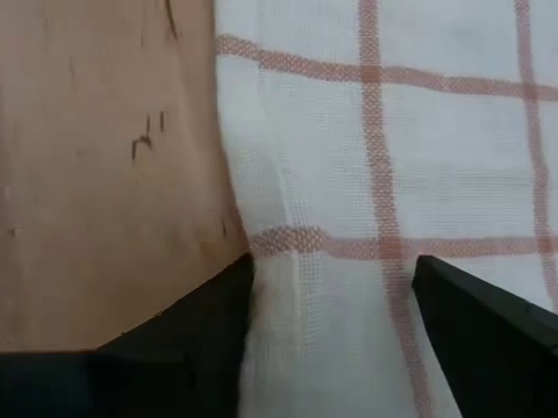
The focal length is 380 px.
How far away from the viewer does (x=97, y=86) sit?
0.091 meters

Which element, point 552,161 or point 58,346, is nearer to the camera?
point 58,346

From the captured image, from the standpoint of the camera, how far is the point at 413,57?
122mm

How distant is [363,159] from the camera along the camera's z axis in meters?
0.114

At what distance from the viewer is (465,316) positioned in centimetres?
7.7

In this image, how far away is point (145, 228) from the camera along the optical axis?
0.090 metres

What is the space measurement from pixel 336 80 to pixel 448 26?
0.158 ft

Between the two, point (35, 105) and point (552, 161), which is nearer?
point (35, 105)

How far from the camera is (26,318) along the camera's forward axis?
87 mm

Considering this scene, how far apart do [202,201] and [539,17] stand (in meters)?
0.142

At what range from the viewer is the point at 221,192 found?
0.324 feet

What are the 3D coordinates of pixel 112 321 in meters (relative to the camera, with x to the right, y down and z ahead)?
(-0.037, 0.025, 0.086)

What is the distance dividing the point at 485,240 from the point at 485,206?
0.039ft

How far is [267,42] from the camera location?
11.0 centimetres

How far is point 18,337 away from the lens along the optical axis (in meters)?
0.086

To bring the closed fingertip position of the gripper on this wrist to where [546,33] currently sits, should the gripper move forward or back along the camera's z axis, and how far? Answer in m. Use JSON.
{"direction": "forward", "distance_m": 0.028}

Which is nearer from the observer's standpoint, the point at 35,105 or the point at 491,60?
the point at 35,105

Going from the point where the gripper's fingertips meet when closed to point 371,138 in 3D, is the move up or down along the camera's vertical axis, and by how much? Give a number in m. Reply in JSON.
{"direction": "up", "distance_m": 0.041}

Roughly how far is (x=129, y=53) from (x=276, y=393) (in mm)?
92

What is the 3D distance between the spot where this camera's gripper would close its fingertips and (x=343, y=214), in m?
0.018

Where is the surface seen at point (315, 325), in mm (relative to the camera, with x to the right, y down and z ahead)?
(10, 31, 101)

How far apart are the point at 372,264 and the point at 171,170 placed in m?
0.061

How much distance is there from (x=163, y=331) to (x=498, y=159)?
0.120 metres

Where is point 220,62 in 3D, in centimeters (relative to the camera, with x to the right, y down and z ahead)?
(-1.6, -3.9, 10.3)

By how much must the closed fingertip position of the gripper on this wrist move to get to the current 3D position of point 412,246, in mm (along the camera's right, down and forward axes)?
(21, -7, 5)
